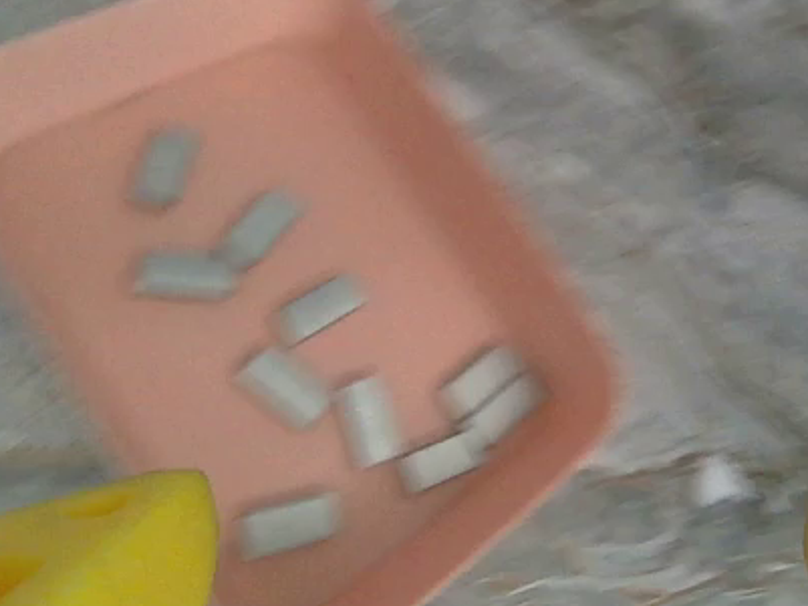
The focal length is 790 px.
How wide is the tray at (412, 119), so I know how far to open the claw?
13.4 cm

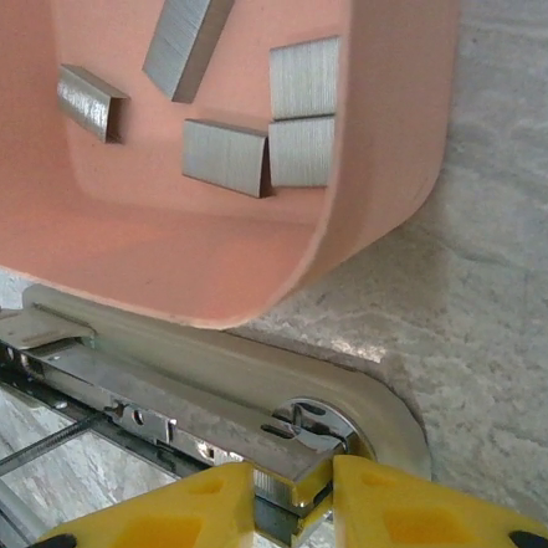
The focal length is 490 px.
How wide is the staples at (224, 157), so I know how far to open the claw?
1.2 cm

